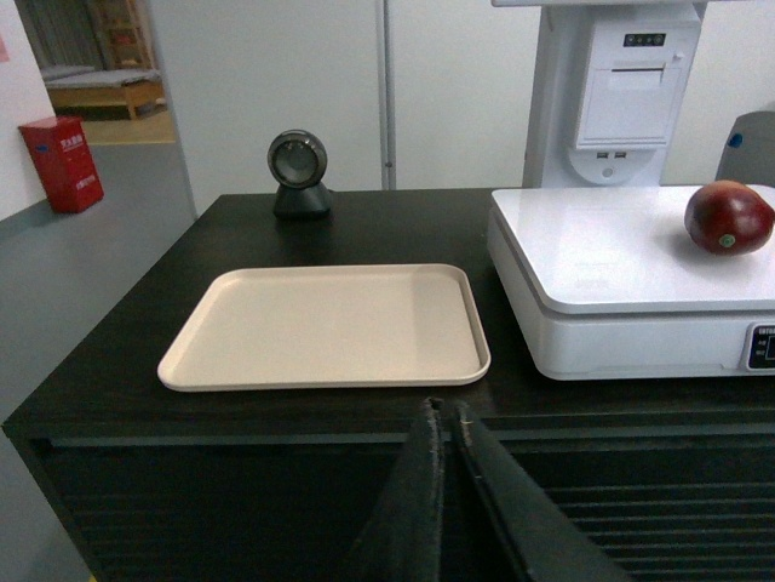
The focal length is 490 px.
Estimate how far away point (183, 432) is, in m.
0.406
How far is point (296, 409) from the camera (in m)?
0.414
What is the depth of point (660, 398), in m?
0.407
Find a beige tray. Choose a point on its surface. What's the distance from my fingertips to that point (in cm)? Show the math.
Where the fingertips would meet: at (440, 412), depth: about 10.0 cm
Beige tray: at (375, 326), depth: about 51.4 cm
Forward = object depth - fingertip depth = 51.4 - 10.0 = 41.4 cm
Right of the fingertips: about -3.2 cm
Down from the fingertips: about 0.3 cm
Total distance = sqrt(forward^2 + right^2 + down^2) = sqrt(41.4^2 + (-3.2)^2 + 0.3^2) = 41.5 cm
